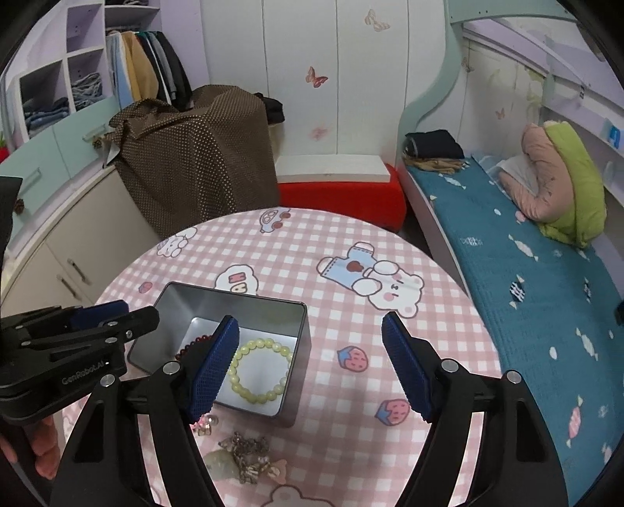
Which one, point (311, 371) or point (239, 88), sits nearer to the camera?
point (311, 371)

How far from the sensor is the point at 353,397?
19.1 cm

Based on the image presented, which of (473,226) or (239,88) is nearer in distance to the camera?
(473,226)

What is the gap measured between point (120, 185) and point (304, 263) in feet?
3.009

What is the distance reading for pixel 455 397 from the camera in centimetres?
5.5

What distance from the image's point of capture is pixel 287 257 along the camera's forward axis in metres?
0.326

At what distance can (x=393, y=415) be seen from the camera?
174mm

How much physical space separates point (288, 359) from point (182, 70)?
1.496 meters

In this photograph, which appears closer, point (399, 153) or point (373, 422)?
point (373, 422)

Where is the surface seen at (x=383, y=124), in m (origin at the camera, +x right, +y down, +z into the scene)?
(0.460, -0.819, 1.248)

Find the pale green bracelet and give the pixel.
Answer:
(260, 371)

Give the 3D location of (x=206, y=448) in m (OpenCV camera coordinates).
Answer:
(-0.093, 0.175, 0.156)

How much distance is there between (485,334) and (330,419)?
7.79 inches

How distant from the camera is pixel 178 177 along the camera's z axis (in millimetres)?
739

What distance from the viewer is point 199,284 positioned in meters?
0.301

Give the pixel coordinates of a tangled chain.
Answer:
(246, 454)

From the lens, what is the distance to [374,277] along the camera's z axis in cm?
29.1

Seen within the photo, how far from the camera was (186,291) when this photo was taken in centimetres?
21.8

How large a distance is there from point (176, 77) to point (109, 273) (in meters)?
1.051
